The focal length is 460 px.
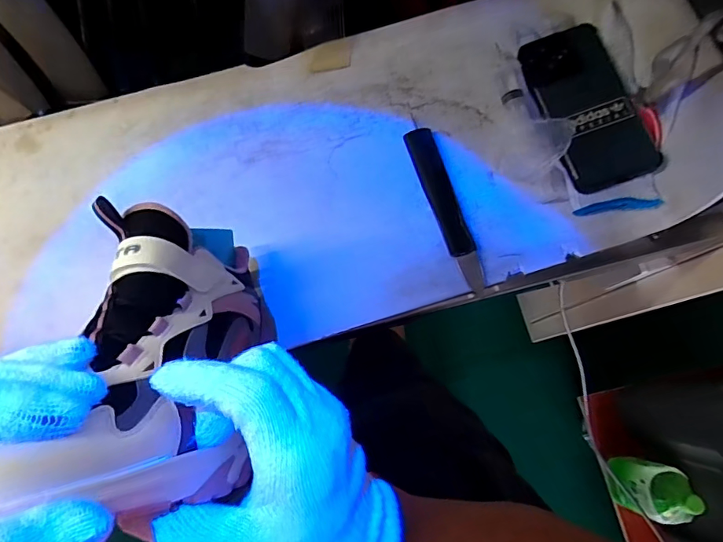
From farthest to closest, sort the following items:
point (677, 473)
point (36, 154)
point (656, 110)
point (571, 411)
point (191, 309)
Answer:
point (571, 411) → point (677, 473) → point (36, 154) → point (656, 110) → point (191, 309)

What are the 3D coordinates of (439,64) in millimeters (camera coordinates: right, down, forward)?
(80, -212, 479)

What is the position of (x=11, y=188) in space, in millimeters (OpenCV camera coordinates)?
(-350, -82, 462)

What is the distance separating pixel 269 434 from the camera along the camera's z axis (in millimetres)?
217

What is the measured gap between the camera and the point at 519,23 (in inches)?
19.02

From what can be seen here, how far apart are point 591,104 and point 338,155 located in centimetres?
24.7

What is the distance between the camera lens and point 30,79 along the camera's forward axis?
1.489ft

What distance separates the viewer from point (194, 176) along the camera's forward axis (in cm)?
45.9

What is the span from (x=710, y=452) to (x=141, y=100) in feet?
2.996

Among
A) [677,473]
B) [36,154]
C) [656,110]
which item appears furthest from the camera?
[677,473]

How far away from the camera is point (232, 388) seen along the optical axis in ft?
0.714

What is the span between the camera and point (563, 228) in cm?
43.9

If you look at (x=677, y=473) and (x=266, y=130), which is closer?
(x=266, y=130)

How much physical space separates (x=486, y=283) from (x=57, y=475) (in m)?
0.346

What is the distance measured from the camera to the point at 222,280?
13.28 inches

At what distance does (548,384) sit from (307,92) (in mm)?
835

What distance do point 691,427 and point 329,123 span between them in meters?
0.754

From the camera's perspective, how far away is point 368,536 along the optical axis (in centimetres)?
25.6

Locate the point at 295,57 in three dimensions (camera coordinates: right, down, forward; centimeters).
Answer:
(-6.9, -22.2, 48.4)

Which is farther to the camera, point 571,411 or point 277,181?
point 571,411

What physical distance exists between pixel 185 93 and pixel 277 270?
0.215 m

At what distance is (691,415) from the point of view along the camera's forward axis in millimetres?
749

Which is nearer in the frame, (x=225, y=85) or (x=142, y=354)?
(x=142, y=354)
